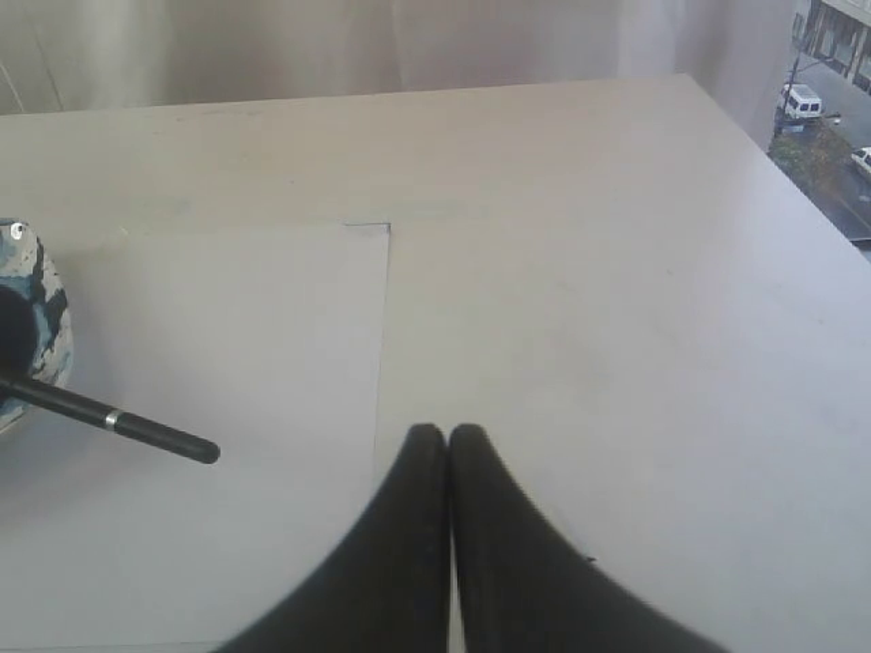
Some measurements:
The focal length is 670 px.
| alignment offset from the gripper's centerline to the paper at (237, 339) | left: 0.11 m, down: 0.09 m |
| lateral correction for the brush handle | left: 0.18 m |
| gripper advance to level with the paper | 0.26 m |
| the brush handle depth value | 0.31 m |
